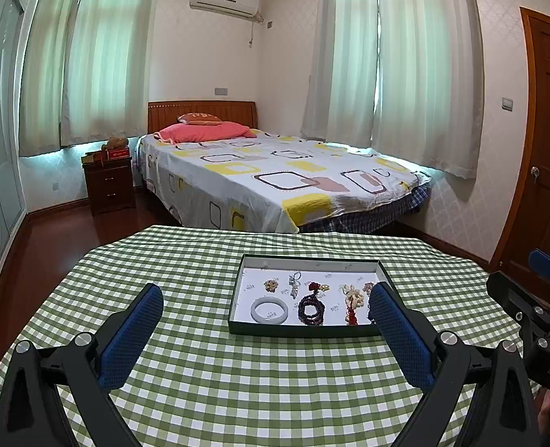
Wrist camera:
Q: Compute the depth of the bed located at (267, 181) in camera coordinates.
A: 0.99 m.
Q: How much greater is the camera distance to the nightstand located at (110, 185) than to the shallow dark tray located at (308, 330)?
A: 1.44 m.
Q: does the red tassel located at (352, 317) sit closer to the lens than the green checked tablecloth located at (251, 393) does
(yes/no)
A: No.
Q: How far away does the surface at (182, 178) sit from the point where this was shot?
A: 1.31 m.
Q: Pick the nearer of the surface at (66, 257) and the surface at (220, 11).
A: The surface at (66, 257).
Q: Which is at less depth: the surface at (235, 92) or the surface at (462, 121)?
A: The surface at (462, 121).
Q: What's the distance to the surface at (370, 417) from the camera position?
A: 0.26 m.
